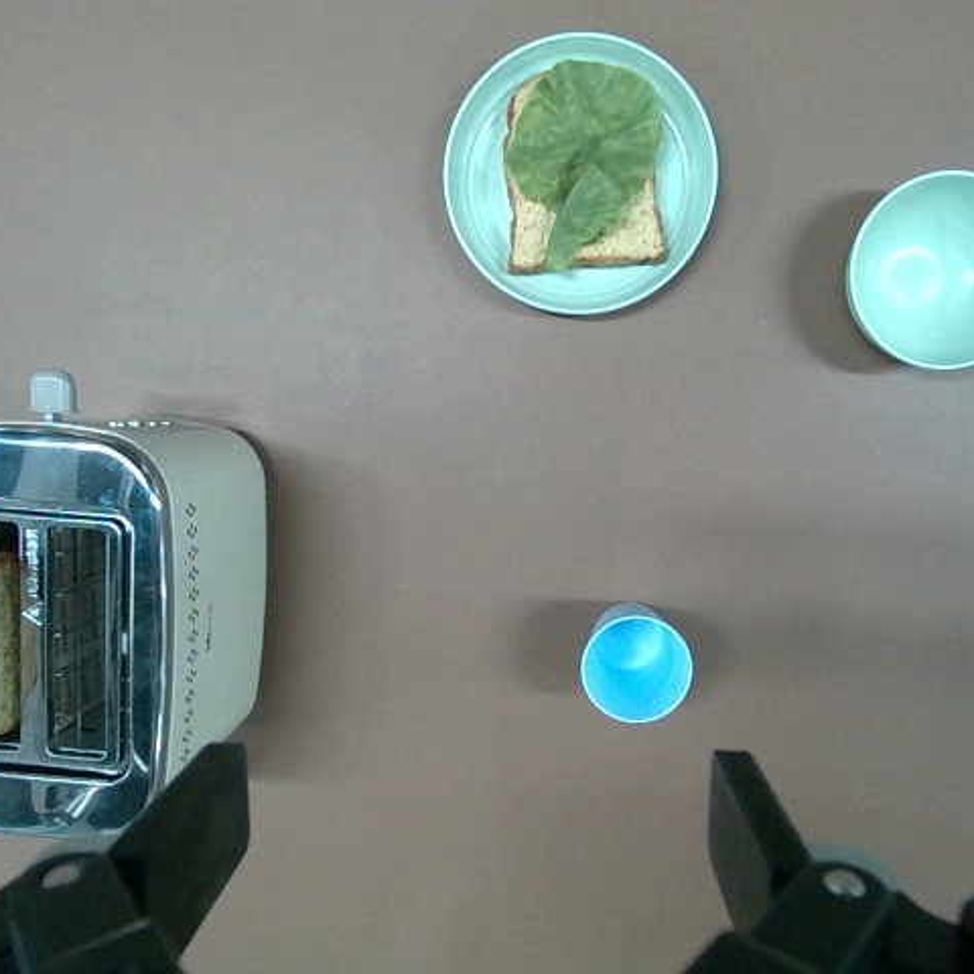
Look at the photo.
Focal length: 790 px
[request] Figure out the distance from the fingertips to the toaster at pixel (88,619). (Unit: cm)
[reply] 42.7
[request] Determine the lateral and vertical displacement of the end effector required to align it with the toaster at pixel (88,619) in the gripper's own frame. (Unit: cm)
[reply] left 27.0, down 4.5
